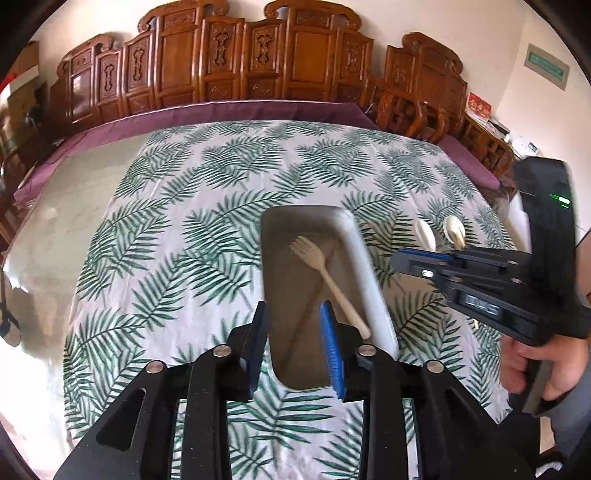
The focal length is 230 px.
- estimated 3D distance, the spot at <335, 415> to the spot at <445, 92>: 176 cm.
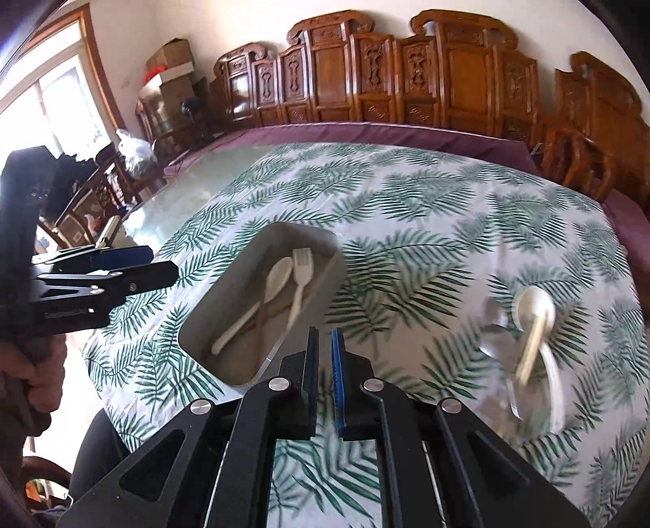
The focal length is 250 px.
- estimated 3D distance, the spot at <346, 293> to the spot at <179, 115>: 194 cm.
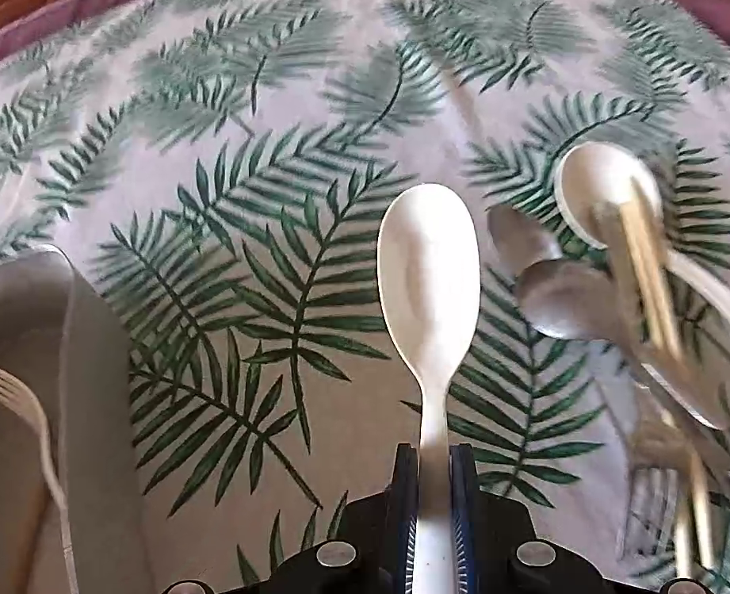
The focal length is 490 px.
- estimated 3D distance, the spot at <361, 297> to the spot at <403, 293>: 6 cm.
